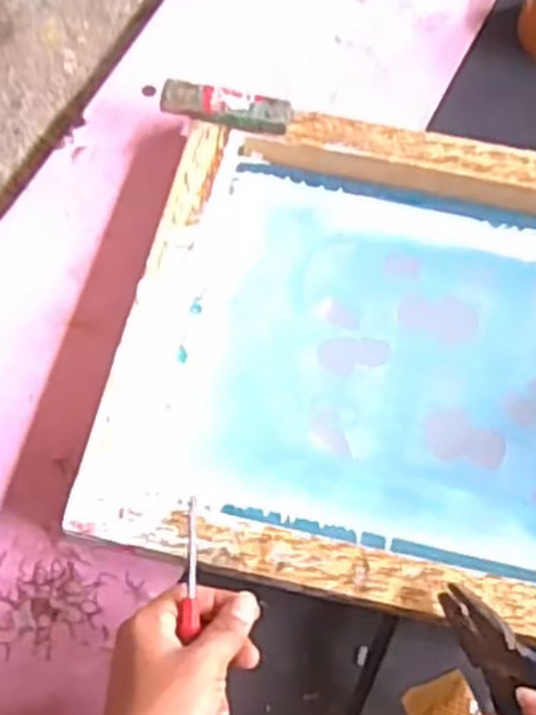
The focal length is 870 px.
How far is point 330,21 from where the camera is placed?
0.786 meters

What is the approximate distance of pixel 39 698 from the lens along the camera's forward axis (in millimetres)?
573

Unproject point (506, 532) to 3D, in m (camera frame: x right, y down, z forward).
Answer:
(0.168, 0.123, 0.620)

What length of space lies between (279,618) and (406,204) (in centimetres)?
34.4

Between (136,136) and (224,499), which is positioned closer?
(224,499)

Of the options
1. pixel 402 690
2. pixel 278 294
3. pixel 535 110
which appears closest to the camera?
pixel 402 690

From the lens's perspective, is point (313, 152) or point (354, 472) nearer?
point (354, 472)

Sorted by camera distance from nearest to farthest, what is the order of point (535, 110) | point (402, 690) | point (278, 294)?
1. point (402, 690)
2. point (278, 294)
3. point (535, 110)

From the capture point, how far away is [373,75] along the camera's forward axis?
765 millimetres

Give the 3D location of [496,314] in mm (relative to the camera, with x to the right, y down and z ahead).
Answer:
(177, -34, 677)

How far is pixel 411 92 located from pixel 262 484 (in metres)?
0.369

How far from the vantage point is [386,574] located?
56.9 cm

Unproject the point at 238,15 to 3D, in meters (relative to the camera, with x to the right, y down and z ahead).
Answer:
(-0.027, -0.310, 0.782)

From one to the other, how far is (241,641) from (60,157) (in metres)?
0.425

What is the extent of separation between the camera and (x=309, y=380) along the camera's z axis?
0.656 metres

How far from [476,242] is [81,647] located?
1.401 feet

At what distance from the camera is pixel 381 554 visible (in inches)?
22.60

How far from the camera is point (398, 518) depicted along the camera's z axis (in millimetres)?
620

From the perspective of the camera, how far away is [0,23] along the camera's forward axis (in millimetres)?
794

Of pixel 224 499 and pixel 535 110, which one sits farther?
pixel 535 110

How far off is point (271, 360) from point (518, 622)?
249 millimetres

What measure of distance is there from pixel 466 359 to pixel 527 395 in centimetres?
5.2

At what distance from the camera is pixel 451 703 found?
57.6 cm
